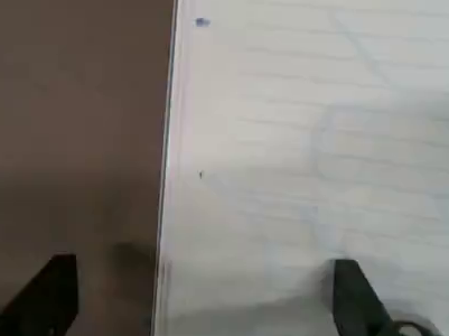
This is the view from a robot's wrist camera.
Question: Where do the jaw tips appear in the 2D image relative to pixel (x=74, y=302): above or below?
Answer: Above.

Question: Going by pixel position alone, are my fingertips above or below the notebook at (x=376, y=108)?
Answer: Below.

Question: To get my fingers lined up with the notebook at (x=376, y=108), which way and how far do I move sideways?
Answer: 5.6 centimeters right.

